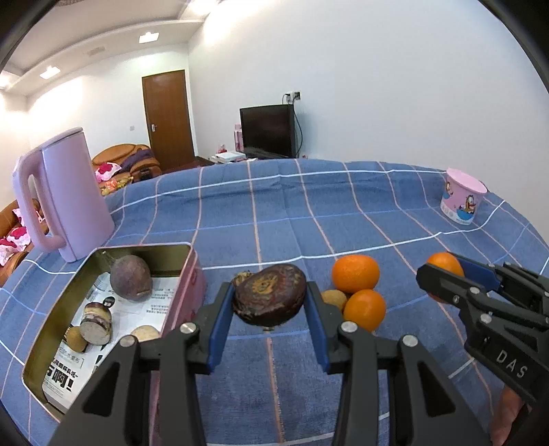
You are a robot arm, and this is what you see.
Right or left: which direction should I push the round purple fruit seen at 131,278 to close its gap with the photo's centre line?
Right

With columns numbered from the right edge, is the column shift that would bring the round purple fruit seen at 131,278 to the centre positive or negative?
Negative

